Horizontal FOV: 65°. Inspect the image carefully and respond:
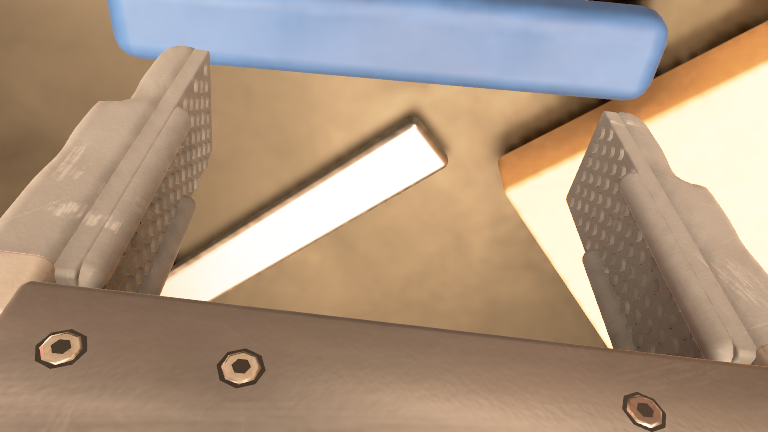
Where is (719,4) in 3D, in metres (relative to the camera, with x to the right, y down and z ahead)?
(0.113, -0.071, 0.202)

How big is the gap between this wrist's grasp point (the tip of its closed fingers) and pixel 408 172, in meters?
0.086

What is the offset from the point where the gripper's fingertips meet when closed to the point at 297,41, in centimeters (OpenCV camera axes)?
(-3.2, -3.4, 3.8)

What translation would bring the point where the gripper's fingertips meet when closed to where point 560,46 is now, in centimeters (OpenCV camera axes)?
(5.1, -3.2, 3.8)

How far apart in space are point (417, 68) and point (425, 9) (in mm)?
19

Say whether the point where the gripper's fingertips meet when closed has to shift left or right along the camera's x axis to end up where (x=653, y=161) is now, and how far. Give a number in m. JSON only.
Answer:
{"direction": "right", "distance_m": 0.054}

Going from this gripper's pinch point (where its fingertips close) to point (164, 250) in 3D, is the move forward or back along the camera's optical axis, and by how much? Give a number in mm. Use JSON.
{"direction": "back", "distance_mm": 34}

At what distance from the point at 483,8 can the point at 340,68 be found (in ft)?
0.161

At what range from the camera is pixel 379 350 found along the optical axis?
6.6 centimetres

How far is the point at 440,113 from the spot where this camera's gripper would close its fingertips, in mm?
82

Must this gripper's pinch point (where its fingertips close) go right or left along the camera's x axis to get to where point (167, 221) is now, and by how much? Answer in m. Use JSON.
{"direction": "left", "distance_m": 0.048}

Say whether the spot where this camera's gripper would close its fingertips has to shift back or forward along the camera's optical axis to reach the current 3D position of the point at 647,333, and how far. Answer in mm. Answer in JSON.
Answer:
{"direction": "back", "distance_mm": 38}

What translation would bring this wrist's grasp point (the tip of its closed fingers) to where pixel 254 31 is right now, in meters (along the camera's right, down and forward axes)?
(-0.045, -0.036, 0.036)

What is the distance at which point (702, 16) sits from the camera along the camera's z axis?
0.673 ft

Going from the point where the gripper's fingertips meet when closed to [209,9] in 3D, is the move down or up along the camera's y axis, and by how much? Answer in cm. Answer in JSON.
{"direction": "up", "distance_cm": 4.2}

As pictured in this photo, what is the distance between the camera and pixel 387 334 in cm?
6.8

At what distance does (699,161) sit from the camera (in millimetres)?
212

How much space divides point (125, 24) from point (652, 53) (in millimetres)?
167

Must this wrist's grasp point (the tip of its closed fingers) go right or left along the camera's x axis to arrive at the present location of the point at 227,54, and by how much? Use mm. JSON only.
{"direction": "left", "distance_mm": 55}

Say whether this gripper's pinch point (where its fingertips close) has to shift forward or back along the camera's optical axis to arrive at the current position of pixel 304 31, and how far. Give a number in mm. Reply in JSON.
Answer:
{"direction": "forward", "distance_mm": 36}
